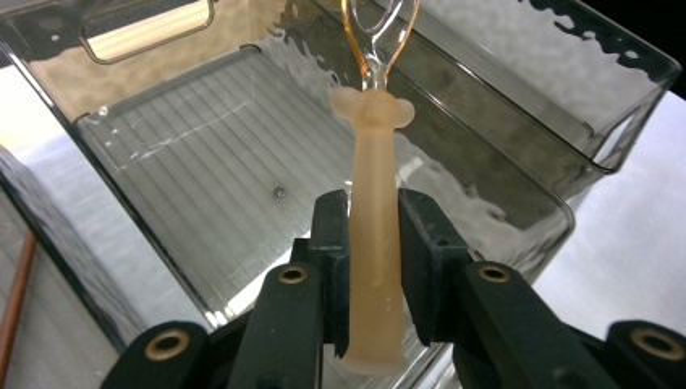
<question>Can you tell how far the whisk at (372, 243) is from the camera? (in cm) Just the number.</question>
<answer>8.5</answer>
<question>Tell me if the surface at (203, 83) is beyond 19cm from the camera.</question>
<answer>Yes</answer>
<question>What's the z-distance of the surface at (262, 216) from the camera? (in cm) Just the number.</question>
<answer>22.2</answer>
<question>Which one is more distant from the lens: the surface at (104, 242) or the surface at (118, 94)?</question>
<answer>surface at (118, 94)</answer>
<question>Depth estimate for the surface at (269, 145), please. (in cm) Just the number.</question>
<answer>24.9</answer>
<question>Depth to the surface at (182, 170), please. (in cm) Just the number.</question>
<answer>22.7</answer>
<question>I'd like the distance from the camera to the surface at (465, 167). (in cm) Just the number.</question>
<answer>20.2</answer>
